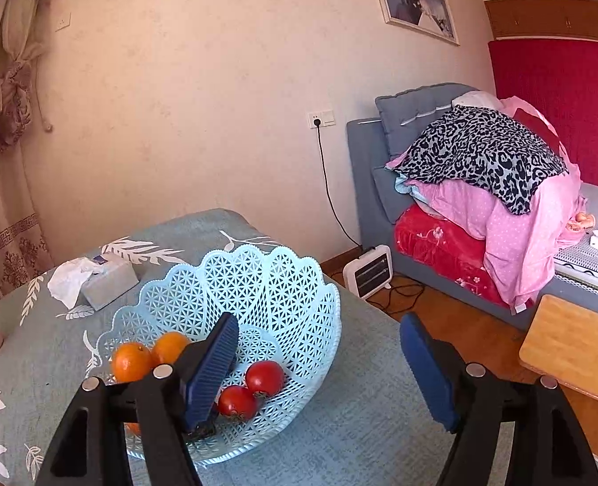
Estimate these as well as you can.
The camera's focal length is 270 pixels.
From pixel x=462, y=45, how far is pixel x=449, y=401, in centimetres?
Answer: 312.6 centimetres
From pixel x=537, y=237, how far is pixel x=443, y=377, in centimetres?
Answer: 106.6 centimetres
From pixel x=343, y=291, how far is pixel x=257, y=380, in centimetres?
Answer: 14.2 centimetres
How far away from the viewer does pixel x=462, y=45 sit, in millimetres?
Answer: 1830 millimetres
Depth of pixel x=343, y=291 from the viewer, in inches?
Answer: 11.0 inches
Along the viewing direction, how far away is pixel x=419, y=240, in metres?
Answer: 1.268 metres
